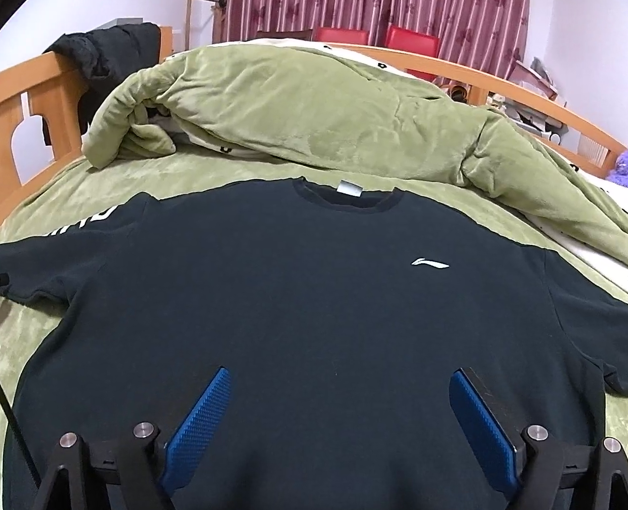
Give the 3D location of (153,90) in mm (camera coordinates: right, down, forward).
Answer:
(-366, -379, 525)

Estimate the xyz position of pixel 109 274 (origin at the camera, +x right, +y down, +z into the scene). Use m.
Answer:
(-0.237, 0.014, 0.284)

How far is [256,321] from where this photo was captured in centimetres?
25.8

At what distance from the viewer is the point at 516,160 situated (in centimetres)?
44.7

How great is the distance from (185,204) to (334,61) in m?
0.518

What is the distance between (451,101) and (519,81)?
1.468 m

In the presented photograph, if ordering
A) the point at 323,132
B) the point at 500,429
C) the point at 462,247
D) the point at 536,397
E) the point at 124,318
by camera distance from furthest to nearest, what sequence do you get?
the point at 323,132 > the point at 462,247 > the point at 124,318 > the point at 536,397 > the point at 500,429

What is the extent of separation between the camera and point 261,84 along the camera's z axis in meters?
0.559

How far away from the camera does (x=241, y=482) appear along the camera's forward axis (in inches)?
5.94

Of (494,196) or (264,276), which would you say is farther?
(494,196)

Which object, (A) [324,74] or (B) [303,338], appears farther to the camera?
(A) [324,74]

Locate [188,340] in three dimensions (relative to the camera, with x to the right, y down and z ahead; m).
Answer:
(-0.111, 0.072, 0.237)

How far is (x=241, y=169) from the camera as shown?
54.1 cm

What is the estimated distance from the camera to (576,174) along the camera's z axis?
1.433 feet

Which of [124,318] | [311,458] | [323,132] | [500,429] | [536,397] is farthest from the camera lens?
[323,132]

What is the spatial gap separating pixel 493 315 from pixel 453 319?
0.052 metres

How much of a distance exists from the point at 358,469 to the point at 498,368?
6.24 inches

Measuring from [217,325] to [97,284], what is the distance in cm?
16.3

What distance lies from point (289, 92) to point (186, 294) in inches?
18.81

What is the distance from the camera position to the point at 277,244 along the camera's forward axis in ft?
1.131

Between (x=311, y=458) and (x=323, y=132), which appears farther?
(x=323, y=132)

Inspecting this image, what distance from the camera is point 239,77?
55.3 cm

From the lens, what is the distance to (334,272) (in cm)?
31.1
